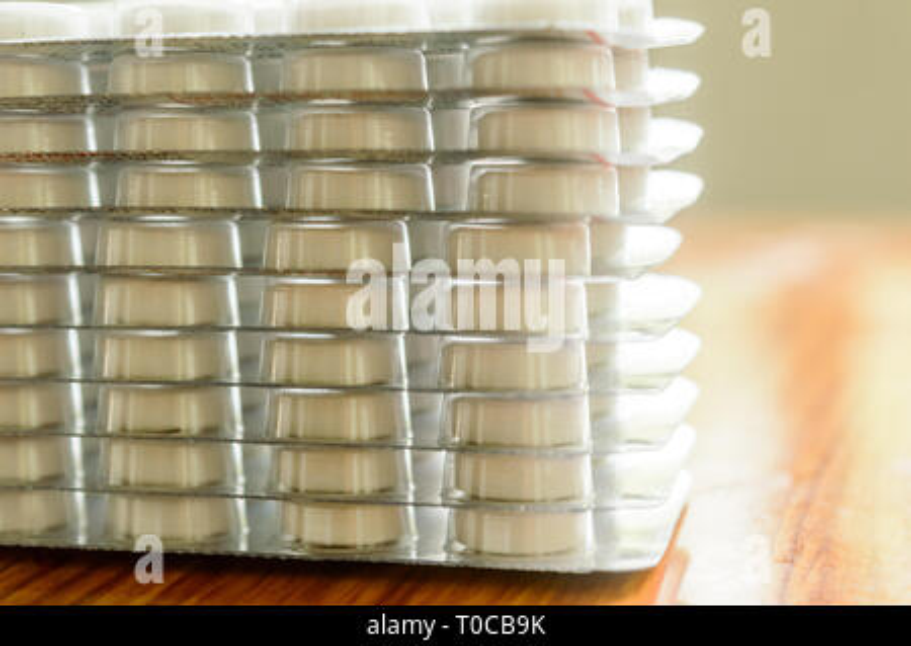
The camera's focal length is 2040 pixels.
In camera coordinates, the pill in blister located at (515, 246) has a depth of 14 cm.
Going straight from the pill in blister located at (515, 246) to the surface at (110, 229) covers 3 cm.
From the look of it, the surface at (223, 118) is 15 cm from the camera.
